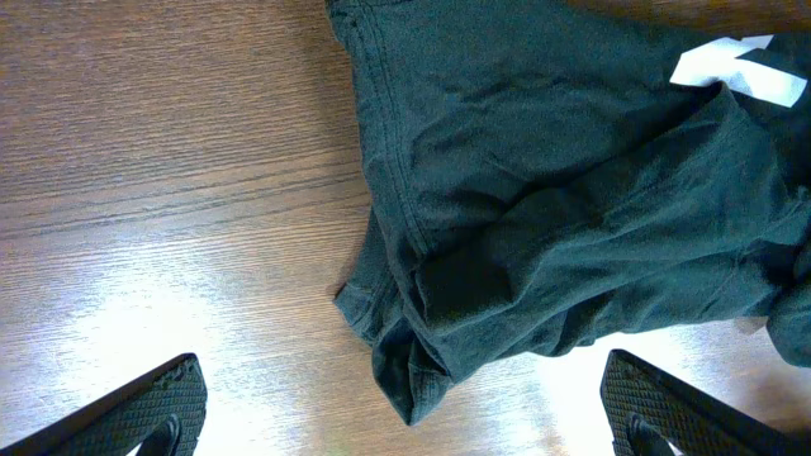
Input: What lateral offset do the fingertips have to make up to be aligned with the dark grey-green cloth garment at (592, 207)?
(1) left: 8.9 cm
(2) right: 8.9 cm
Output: (2)
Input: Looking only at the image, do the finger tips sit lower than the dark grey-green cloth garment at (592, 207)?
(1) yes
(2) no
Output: (1)
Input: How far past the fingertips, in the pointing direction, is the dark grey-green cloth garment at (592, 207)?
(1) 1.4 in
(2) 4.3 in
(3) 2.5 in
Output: (2)
